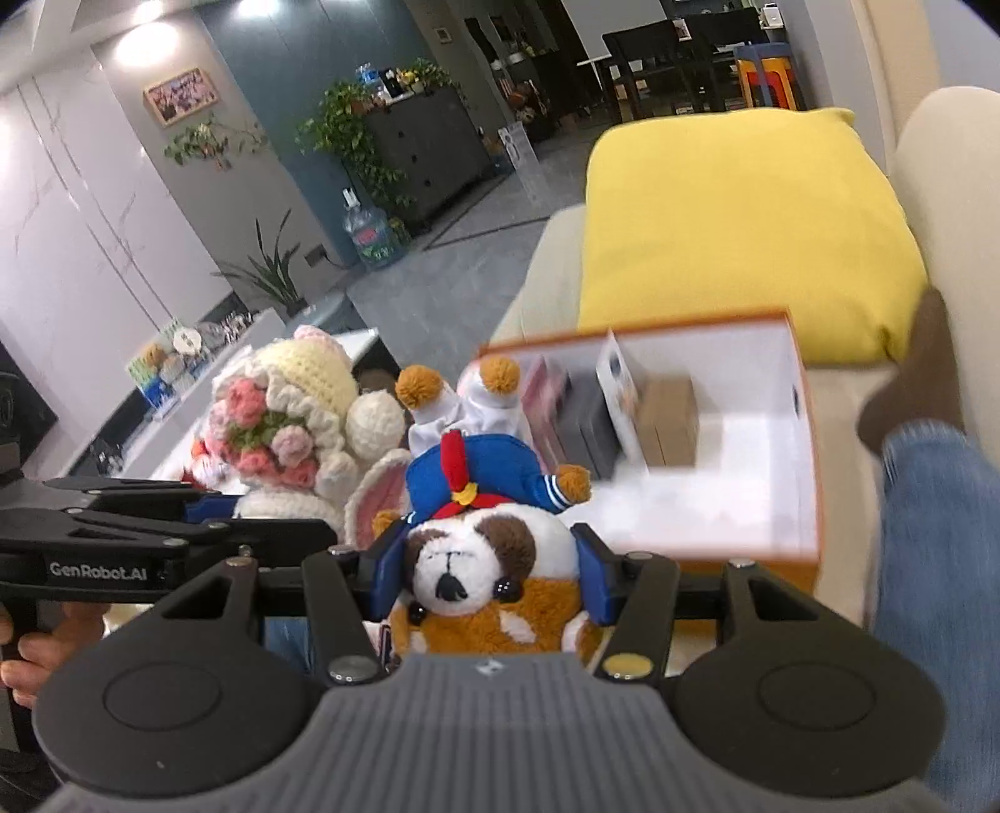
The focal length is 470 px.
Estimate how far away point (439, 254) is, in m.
2.411
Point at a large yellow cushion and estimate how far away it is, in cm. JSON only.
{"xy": [765, 207], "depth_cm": 37.1}
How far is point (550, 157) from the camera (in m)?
3.131
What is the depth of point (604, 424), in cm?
37.6
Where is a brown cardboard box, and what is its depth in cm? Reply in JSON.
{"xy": [668, 410], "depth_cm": 35.1}
